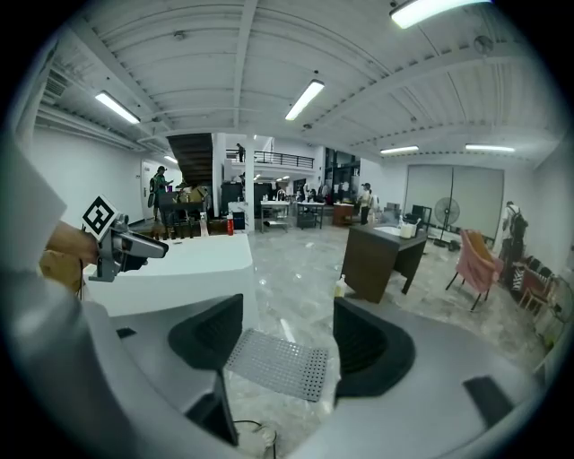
Question: Is the distance from the camera to pixel column 195, row 240 greater than the distance to pixel column 203, row 116?
(A) Yes
(B) No
Answer: (B) No

Question: So how far is pixel column 195, row 240 from pixel column 392, row 123?
(A) 4.34 m
(B) 9.15 m
(C) 2.06 m
Answer: (A) 4.34 m

Question: Which of these two is further from the camera: pixel column 254, row 346, pixel column 392, row 123?
(A) pixel column 392, row 123
(B) pixel column 254, row 346
Answer: (A) pixel column 392, row 123

